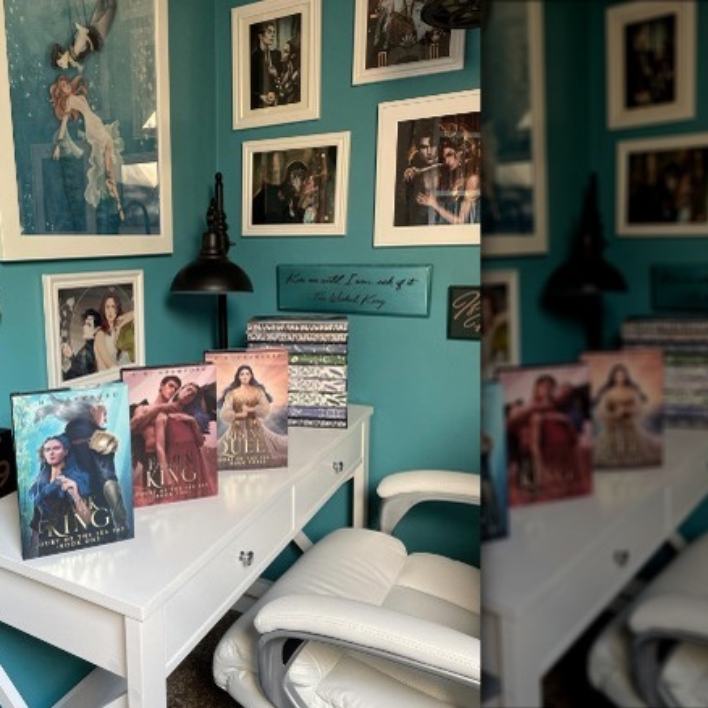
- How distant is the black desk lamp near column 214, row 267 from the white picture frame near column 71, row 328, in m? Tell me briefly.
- I'd say 0.3 m.
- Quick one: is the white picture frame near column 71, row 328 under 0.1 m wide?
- No
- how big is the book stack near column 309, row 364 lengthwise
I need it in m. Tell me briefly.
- 0.2 m.
